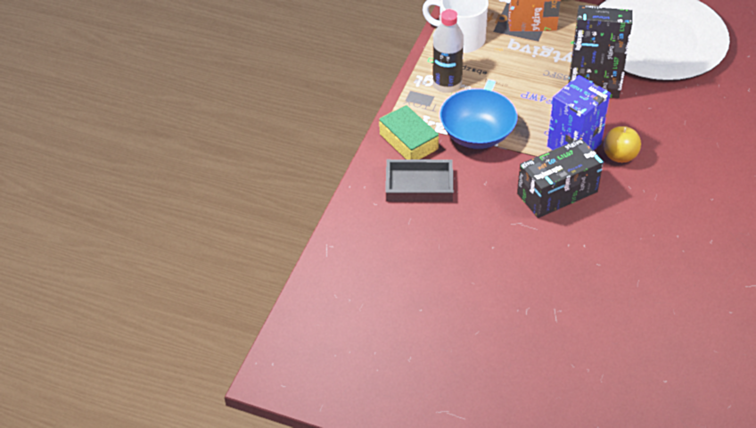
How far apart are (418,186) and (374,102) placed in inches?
60.42

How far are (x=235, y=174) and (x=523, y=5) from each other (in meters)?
1.328

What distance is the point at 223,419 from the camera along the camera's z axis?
9.177 ft

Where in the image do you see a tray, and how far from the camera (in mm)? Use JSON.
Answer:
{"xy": [419, 180], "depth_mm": 2012}

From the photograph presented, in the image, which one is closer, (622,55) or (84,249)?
(622,55)

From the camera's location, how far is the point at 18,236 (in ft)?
10.456

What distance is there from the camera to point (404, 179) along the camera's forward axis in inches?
79.28

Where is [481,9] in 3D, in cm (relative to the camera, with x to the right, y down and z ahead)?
(19.7, -38.8, 222.8)

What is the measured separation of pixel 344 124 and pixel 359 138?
7.5cm

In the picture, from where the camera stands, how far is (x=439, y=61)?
2102 mm

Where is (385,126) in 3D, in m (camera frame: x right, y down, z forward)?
(0.013, -0.153, 2.050)

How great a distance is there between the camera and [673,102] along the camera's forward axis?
2131mm

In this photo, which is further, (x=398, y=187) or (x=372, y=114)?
(x=372, y=114)

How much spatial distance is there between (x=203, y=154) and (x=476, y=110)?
1.443 m

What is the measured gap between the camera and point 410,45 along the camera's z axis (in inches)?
144.67

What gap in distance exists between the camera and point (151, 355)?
2.923 metres

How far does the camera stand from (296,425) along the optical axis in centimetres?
172.0

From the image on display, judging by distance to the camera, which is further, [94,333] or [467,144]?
[94,333]
